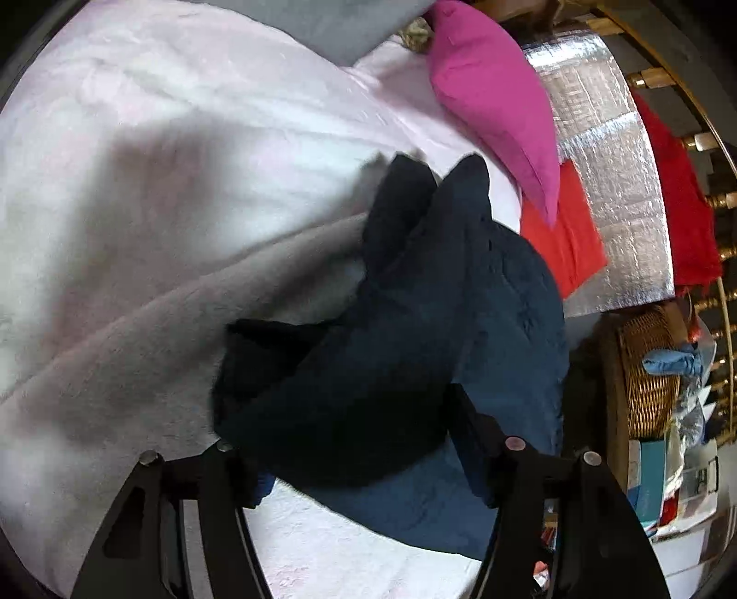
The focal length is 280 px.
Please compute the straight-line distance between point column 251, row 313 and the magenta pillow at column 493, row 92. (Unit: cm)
~36 cm
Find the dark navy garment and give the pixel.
column 415, row 332
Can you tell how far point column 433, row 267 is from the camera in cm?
~12 cm
